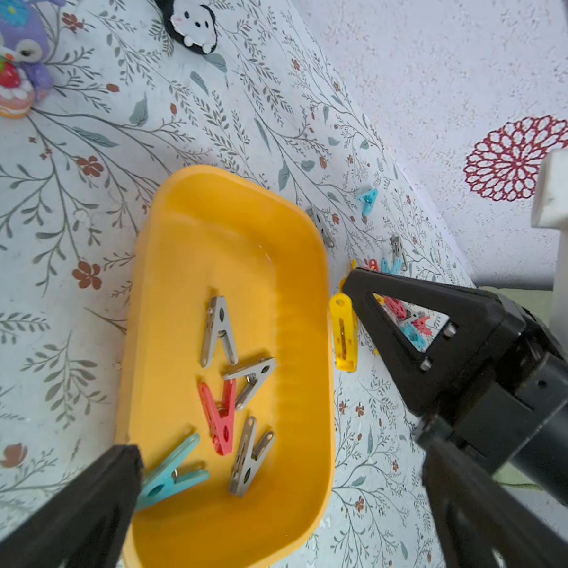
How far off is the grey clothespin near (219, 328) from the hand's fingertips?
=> 17.5 cm
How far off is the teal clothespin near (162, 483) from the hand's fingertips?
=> 16.6 cm
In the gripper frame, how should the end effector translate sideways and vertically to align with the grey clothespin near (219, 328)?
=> left: 5.7 cm; down: 6.1 cm
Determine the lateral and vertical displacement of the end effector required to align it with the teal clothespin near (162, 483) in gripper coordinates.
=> left: 8.5 cm; down: 12.3 cm
